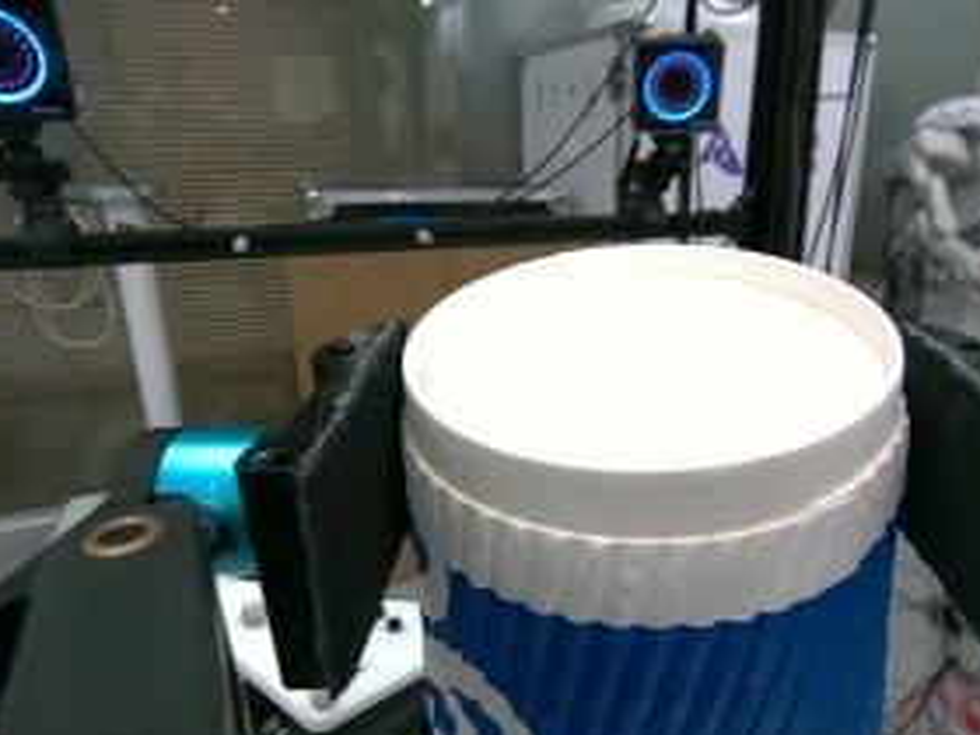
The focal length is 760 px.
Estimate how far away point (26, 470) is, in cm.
221.1
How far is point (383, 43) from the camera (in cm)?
198.0
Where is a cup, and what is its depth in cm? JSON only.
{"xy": [659, 579], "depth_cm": 7.9}
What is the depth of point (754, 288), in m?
0.123
